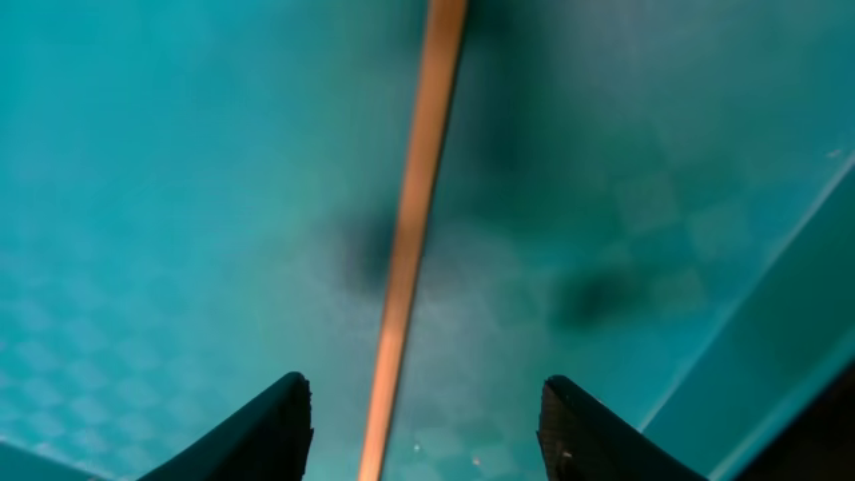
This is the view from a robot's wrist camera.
1. How far does the arm still need to advance before the fingertips are even with the thin wooden chopstick in inches? Use a full sentence.
For the fingertips to be even with the thin wooden chopstick, the arm must advance 1 inch.
2. Before approaching the thin wooden chopstick, how far must I move horizontally and vertically to be lined up in inches? Use a full sentence.
In the wrist camera view, aligning the jaws with the thin wooden chopstick takes a move of 0 inches right and 3 inches up.
